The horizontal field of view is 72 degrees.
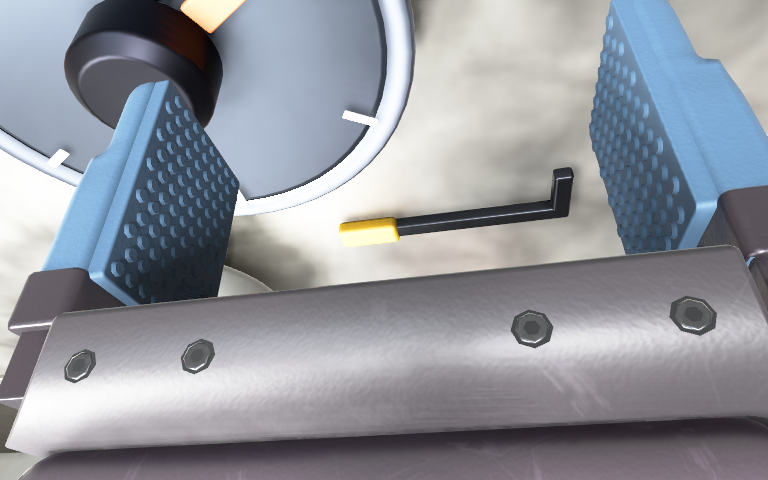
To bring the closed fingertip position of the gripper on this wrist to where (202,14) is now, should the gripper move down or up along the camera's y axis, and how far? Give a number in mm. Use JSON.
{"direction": "up", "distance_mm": 41}

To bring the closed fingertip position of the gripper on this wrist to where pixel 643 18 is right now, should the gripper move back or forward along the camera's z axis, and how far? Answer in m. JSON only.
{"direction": "back", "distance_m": 0.030}

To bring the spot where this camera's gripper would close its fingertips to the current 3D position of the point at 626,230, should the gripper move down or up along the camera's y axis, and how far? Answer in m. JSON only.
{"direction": "down", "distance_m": 0.030}

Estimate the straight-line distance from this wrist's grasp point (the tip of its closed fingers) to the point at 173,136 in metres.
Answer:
0.051

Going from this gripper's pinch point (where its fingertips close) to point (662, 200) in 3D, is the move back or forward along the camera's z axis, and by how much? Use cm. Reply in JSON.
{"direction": "back", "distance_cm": 4.1}

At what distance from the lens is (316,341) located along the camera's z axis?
68mm

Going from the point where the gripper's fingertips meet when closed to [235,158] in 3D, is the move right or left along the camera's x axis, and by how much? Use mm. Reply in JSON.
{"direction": "left", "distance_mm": 67}

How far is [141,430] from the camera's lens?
66 millimetres

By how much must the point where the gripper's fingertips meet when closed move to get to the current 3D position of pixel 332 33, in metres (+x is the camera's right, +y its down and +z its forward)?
(-0.019, -0.039, 0.054)

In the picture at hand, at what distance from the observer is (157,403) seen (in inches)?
2.65

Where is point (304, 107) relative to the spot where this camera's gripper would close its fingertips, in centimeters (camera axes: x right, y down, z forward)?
(-3.3, -2.0, 8.1)

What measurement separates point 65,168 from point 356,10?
0.510 ft

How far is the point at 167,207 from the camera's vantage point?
4.45 inches

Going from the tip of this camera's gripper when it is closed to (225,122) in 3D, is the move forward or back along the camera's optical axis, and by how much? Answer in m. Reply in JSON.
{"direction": "forward", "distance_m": 0.088}

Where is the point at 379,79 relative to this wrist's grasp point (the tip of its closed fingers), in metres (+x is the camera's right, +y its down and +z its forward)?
(-0.003, -0.028, 0.070)

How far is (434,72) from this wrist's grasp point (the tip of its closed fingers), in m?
0.107

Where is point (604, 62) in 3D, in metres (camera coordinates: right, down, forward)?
(0.047, -0.038, 0.112)

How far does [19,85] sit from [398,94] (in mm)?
144

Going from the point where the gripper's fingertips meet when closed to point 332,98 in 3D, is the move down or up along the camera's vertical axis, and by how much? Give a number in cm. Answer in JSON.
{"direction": "up", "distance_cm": 2.3}

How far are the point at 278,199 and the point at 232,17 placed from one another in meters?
0.096
